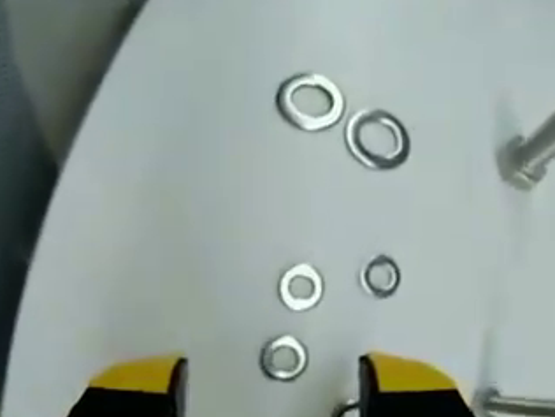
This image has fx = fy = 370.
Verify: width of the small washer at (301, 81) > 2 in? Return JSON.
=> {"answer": false}
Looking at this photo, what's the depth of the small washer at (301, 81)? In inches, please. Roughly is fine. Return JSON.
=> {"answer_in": 8}
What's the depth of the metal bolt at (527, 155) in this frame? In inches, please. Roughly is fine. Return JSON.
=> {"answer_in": 6}
